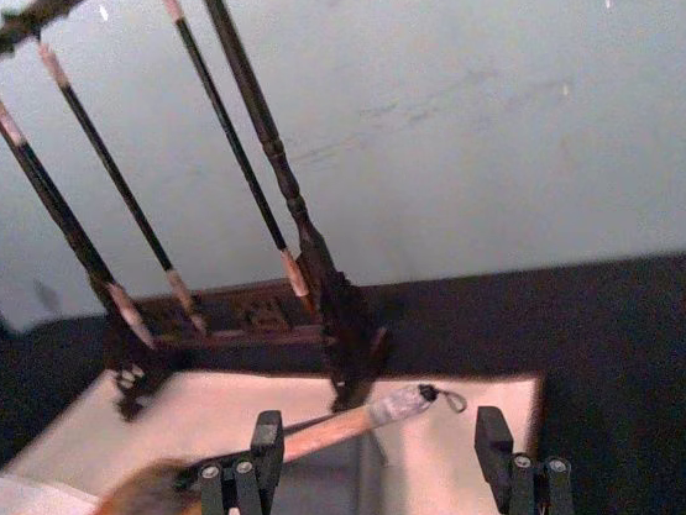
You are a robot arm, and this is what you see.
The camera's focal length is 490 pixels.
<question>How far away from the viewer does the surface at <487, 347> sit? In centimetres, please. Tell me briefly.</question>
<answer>Roughly 38 cm.</answer>
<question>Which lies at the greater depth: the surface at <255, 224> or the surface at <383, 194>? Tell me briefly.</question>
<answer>the surface at <255, 224></answer>
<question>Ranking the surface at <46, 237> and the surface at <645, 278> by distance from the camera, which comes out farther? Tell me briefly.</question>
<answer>The surface at <46, 237> is farther.</answer>
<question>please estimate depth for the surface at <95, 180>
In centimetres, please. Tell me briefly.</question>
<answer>66 cm.</answer>
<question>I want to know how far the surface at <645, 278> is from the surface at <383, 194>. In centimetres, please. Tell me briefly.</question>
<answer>I'd say 24 cm.</answer>
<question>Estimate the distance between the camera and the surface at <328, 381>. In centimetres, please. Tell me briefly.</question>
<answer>Close to 42 cm.</answer>
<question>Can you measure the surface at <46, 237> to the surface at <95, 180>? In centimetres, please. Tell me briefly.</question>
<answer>That's roughly 20 cm.</answer>
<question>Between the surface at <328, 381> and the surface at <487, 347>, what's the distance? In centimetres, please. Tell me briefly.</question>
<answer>~14 cm</answer>
